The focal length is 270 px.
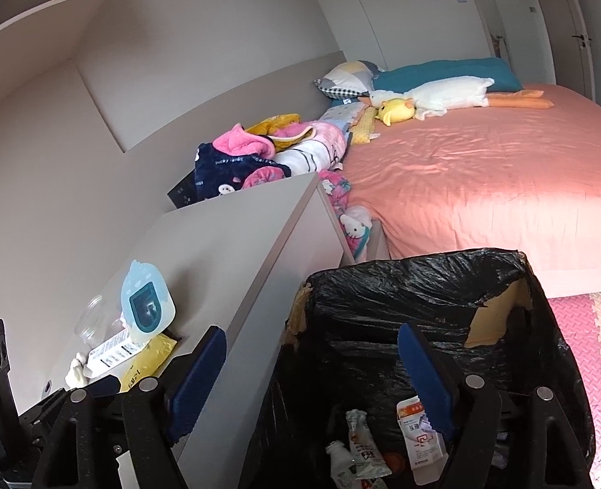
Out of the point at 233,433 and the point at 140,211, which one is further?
the point at 140,211

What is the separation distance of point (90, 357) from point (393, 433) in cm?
48.0

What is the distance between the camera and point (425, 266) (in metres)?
0.326

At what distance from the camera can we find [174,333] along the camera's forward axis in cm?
28.7

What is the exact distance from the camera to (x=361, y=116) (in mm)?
1379

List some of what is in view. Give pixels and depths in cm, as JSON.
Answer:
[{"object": "black bag", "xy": [421, 279], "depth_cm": 33.2}, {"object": "pink cover", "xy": [509, 173], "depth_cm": 65.9}, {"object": "small bottle", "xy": [358, 485], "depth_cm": 26.9}, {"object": "grey cabinet", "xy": [241, 261], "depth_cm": 34.0}, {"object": "wrapper", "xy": [362, 441], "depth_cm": 31.5}, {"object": "white carton", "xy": [419, 439], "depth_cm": 29.2}]

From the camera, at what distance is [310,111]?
1.537 m

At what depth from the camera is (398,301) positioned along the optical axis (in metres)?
0.360

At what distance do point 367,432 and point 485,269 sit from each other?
0.295 metres

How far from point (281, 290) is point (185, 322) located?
131 millimetres

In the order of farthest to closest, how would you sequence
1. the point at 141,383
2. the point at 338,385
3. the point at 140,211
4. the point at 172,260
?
1. the point at 140,211
2. the point at 172,260
3. the point at 338,385
4. the point at 141,383

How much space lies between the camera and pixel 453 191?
2.341 ft

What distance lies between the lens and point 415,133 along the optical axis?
3.597ft

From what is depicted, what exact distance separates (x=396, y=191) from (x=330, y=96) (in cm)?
126.5

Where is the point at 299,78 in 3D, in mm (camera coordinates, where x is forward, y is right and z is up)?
(1442, -15, 1029)

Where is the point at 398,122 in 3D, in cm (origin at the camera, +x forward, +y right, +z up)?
(127.0, 51.1, 65.4)

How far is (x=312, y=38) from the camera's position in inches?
67.29

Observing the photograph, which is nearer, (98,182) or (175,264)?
(175,264)
